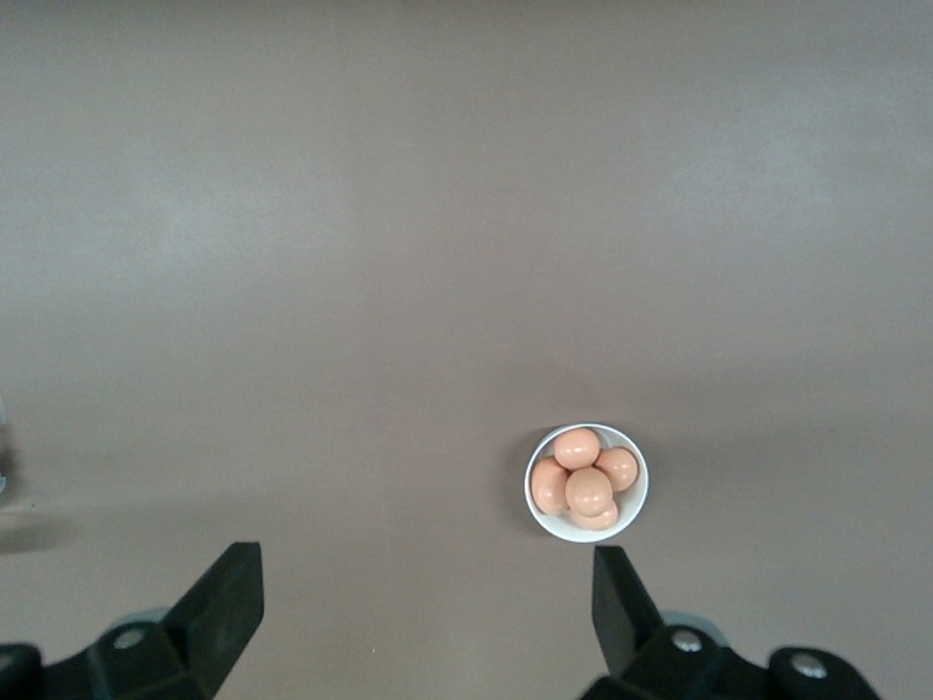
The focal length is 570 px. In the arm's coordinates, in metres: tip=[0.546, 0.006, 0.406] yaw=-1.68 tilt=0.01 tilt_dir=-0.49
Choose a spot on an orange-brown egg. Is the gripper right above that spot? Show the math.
Orange-brown egg: pixel (548, 477)
Where the gripper would land: (454, 366)
Error right in the image ~ 0.089 m
Error up in the image ~ -0.102 m
Image right, in the arm's axes = (cos(yaw), sin(yaw)) = (cos(-1.68), sin(-1.68)) = (-0.109, -0.994)
Image up, in the arm's axes = (-sin(yaw), cos(yaw)) = (0.994, -0.109)
Move = error right * image right + error up * image up = 0.089 * (-0.109, -0.994) + (-0.102) * (0.994, -0.109) = (-0.111, -0.077) m
New position = tip + move = (0.546, 0.006) + (-0.111, -0.077) = (0.435, -0.071) m
Distance to move = sqrt((-0.111)**2 + (-0.077)**2) = 0.135 m
Lined up (within 0.02 m)? 0.135 >= 0.02, so no
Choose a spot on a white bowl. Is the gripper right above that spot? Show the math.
White bowl: pixel (630, 499)
Where the gripper would land: (454, 366)
Error right in the image ~ 0.170 m
Error up in the image ~ -0.128 m
Image right, in the arm's axes = (cos(yaw), sin(yaw)) = (cos(-1.68), sin(-1.68)) = (-0.109, -0.994)
Image up, in the arm's axes = (-sin(yaw), cos(yaw)) = (0.994, -0.109)
Move = error right * image right + error up * image up = 0.170 * (-0.109, -0.994) + (-0.128) * (0.994, -0.109) = (-0.146, -0.155) m
New position = tip + move = (0.546, 0.006) + (-0.146, -0.155) = (0.400, -0.149) m
Distance to move = sqrt((-0.146)**2 + (-0.155)**2) = 0.213 m
Lined up (within 0.02 m)? 0.213 >= 0.02, so no
